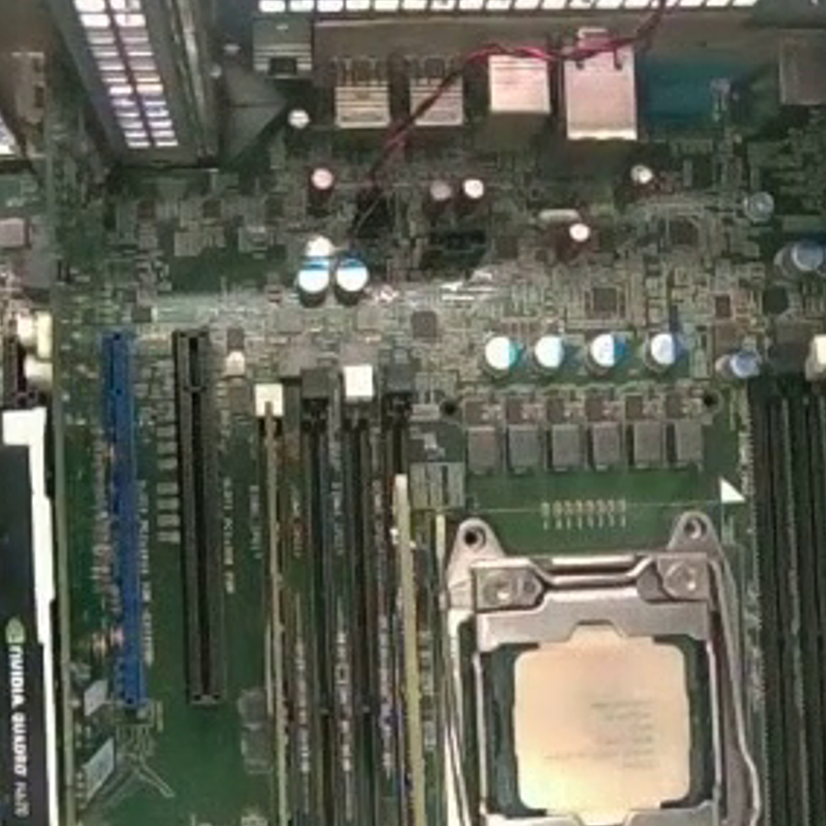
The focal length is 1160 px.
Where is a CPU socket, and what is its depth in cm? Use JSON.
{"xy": [600, 772], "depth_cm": 28.0}
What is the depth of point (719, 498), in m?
0.292
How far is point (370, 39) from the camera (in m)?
0.261
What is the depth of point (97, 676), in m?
0.237
